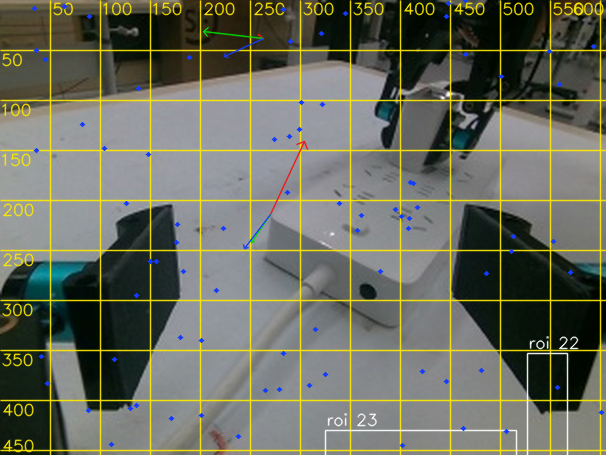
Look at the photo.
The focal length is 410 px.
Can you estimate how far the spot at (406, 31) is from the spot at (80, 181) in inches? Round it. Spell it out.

ten inches

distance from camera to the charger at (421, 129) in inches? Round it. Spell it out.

eleven inches

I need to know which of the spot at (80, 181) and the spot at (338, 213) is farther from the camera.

the spot at (80, 181)

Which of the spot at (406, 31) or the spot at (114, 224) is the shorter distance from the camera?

the spot at (114, 224)

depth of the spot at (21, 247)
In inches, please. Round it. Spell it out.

nine inches

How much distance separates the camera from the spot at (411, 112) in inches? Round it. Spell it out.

eleven inches

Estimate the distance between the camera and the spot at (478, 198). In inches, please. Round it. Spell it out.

eleven inches

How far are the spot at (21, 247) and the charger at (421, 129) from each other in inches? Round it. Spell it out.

ten inches

